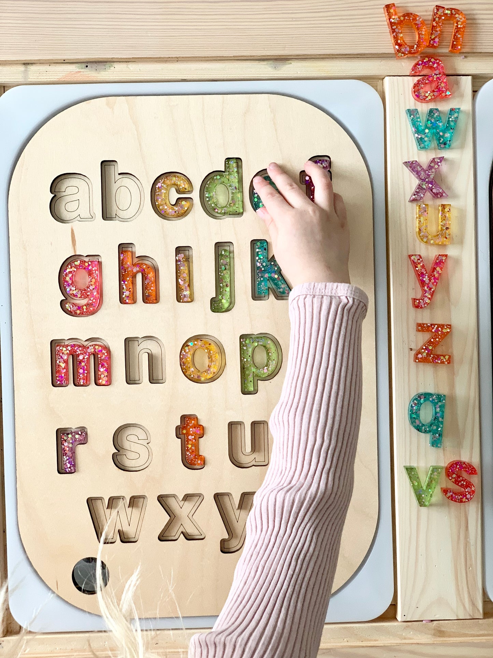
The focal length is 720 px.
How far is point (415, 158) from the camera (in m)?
0.547
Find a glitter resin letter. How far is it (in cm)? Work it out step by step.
Location: (223, 278)
Opposite edges: (222, 312), (225, 242)
Apparent size = sqrt((225 - 222)^2 + (312 - 242)^2) = 70 px
True size: about 5.4 cm
Depth = focal length * true size / apparent size = 720 * 5.4 / 70 = 55.5 cm
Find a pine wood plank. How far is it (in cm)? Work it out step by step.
Location: (452, 302)
Opposite edges: (409, 81), (440, 618)
Apparent size = sqrt((440 - 409)^2 + (618 - 81)^2) = 538 px
True size: about 41.4 cm
Depth = focal length * true size / apparent size = 720 * 41.4 / 538 = 55.4 cm
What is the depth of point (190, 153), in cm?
54.2
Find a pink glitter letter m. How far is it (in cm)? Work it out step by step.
Location: (80, 362)
Opposite edges: (51, 360), (110, 363)
Apparent size = sqrt((110 - 51)^2 + (363 - 360)^2) = 59 px
True size: about 4.5 cm
Depth = focal length * true size / apparent size = 720 * 4.5 / 59 = 54.9 cm
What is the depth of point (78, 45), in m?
0.537
